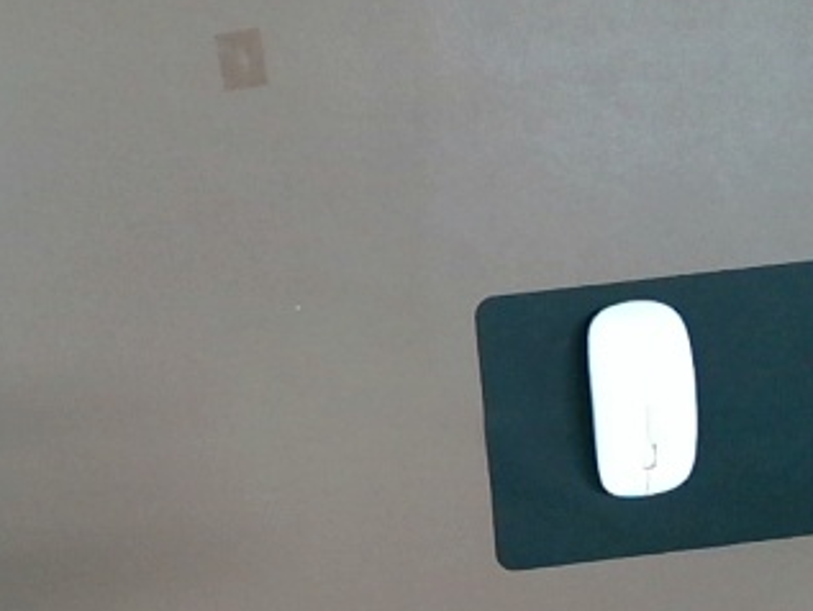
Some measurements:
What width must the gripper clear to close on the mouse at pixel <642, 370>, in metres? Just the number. 0.060
